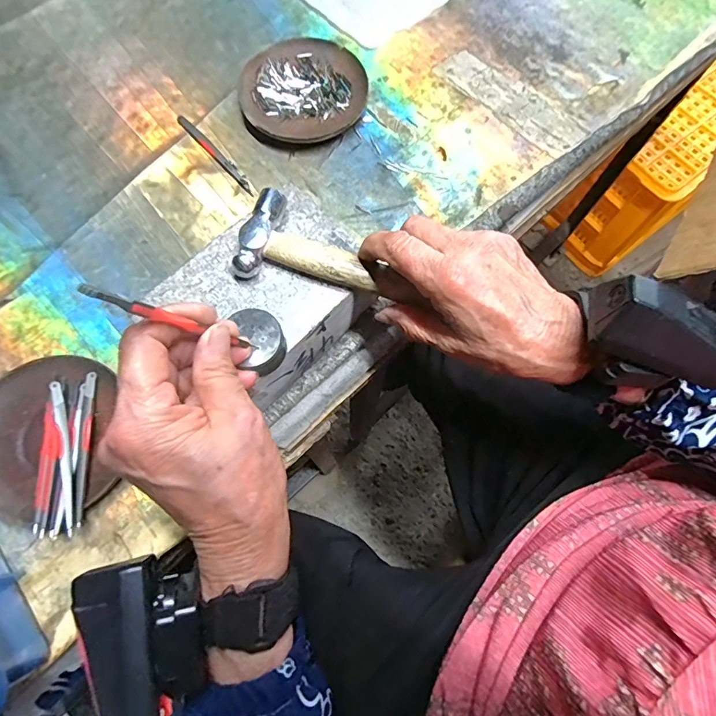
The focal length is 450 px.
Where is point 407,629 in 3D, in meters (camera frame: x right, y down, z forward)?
(0.040, 0.218, 0.364)

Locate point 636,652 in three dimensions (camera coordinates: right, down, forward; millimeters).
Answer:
(113, 119, 183)

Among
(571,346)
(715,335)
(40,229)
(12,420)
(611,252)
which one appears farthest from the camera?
(611,252)

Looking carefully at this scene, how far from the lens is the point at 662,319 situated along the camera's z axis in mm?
194

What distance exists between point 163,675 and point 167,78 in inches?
18.56

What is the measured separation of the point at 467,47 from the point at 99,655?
1.775 feet

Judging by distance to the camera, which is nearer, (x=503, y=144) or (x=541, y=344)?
(x=541, y=344)

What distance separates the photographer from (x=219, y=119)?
1.352ft

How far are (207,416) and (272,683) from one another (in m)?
0.12

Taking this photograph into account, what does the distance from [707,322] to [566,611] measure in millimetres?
160

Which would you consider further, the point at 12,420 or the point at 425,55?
the point at 425,55

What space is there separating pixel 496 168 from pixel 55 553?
17.93 inches

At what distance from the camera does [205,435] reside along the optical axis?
0.19 m

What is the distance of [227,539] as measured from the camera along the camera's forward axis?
0.621 feet

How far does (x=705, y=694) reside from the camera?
0.16 m

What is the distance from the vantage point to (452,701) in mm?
258

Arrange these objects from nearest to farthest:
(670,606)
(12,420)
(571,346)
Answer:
(670,606) < (571,346) < (12,420)

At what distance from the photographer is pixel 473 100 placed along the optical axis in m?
0.43

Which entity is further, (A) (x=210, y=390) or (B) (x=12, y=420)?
(B) (x=12, y=420)

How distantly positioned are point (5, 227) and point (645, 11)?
64.3 centimetres

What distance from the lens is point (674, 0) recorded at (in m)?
0.47

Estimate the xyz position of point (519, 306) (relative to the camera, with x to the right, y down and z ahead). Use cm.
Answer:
(8.4, -2.7, 23.6)

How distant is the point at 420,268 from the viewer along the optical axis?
24.0 cm
